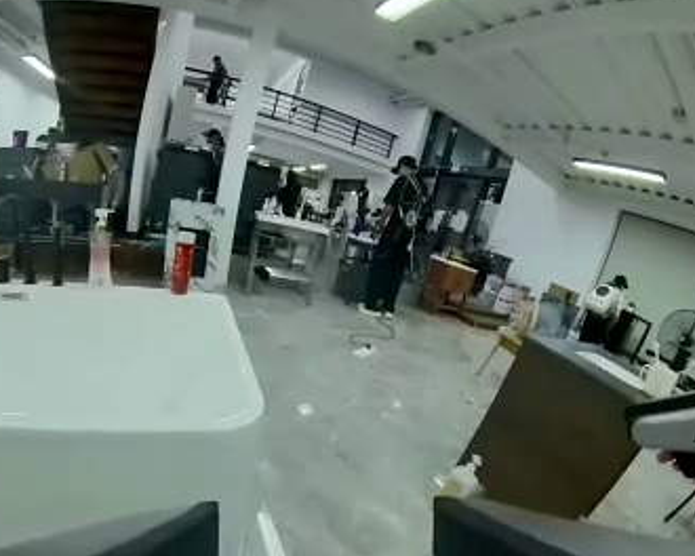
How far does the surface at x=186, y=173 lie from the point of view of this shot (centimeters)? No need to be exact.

299 centimeters.

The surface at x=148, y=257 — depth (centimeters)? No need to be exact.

278 centimeters.

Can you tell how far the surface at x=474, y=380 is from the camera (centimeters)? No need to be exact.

248 centimeters.

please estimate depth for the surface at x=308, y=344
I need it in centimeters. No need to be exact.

229 centimeters.

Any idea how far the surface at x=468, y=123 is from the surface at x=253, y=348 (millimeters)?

4116 millimeters.

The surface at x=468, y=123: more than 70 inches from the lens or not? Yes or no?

Yes.

